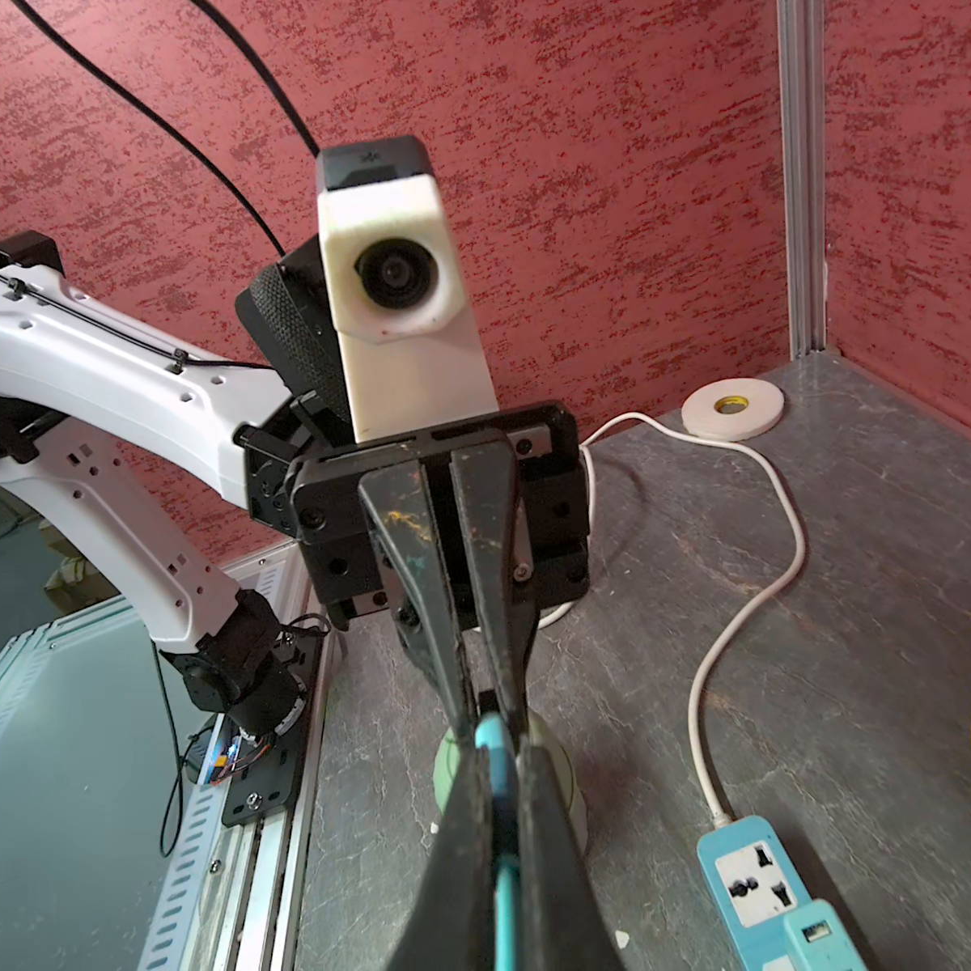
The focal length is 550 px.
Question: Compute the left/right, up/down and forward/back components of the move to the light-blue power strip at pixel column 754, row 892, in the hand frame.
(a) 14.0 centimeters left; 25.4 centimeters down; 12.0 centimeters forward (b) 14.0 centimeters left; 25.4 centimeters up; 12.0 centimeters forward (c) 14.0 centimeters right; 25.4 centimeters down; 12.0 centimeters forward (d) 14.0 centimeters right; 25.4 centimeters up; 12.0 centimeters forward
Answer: (c) 14.0 centimeters right; 25.4 centimeters down; 12.0 centimeters forward

